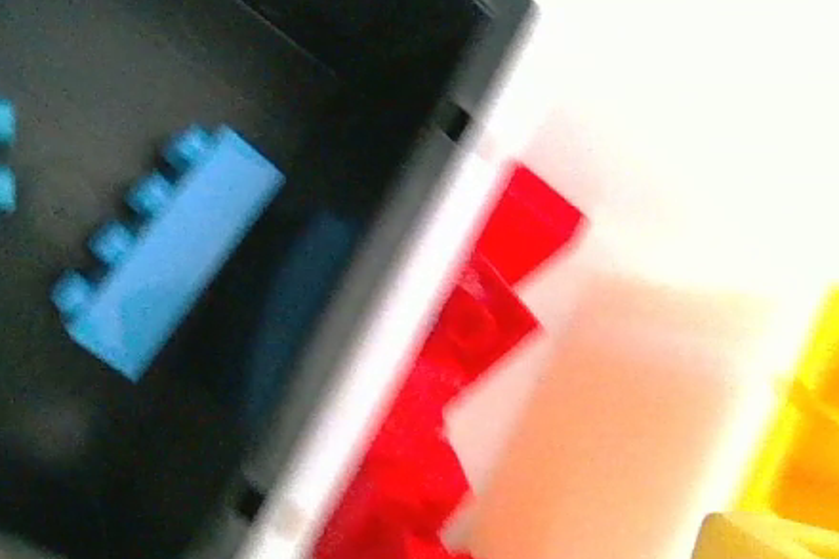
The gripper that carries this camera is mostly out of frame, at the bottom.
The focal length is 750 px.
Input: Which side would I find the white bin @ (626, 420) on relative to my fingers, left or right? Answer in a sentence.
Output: In the photo, the white bin @ (626, 420) is found to the right of the gripper.
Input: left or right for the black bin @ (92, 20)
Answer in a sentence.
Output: Relative to my fingers, the black bin @ (92, 20) is on my left.
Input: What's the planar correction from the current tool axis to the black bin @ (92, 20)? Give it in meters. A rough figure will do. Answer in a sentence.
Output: To center the black bin @ (92, 20) on the tool axis, the gripper moves 0.06 meters to the left and 0.04 meters up.
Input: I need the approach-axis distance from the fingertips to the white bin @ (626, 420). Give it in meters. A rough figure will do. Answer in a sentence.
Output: The remaining forward travel before the fingers are even with the white bin @ (626, 420) is 0.11 meters.
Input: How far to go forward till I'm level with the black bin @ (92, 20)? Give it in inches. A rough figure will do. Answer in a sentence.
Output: The forward offset of the black bin @ (92, 20) from the gripper's fingertips along the gripper's axis is 6 inches.
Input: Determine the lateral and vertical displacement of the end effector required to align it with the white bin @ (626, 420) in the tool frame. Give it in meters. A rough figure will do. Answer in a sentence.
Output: The in-plane displacement from the gripper axis to the white bin @ (626, 420) amounts to 0.09 meters to the right and 0.06 meters down.
